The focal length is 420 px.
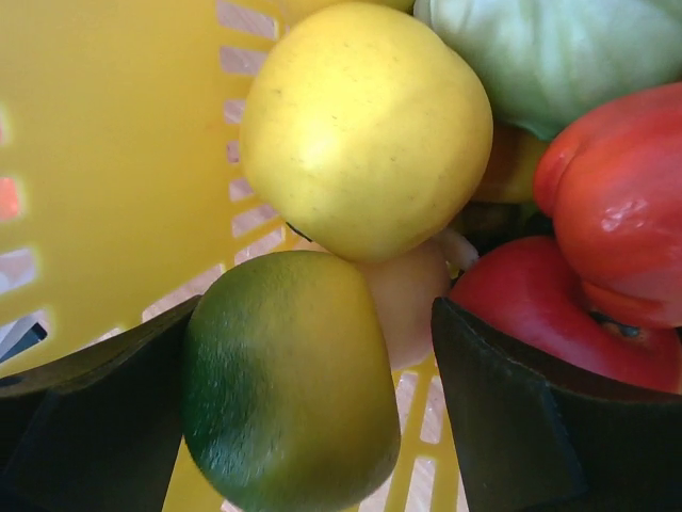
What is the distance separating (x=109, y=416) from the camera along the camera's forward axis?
0.279ft

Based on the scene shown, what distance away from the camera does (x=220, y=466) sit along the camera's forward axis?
3.78 inches

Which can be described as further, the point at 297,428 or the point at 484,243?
the point at 484,243

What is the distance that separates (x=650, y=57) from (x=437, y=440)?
14.7 cm

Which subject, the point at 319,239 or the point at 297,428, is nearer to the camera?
the point at 297,428

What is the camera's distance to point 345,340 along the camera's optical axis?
10.5 cm

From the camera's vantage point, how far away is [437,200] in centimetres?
12.1

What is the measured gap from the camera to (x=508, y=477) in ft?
0.280

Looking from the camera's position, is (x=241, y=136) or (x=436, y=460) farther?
(x=436, y=460)

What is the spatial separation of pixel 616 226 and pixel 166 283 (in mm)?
125

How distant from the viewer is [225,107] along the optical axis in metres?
0.146

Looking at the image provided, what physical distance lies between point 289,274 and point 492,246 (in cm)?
12.7

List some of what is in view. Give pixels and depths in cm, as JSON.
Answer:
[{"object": "green-yellow fruit", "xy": [282, 390], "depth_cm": 9.7}]

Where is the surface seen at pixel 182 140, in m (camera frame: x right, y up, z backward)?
(-0.049, 0.036, -0.130)

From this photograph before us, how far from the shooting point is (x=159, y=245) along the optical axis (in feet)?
0.416

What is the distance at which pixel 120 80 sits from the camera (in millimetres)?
108

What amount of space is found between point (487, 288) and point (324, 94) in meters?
0.084

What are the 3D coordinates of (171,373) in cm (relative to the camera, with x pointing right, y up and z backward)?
(-4.6, -3.4, -11.5)
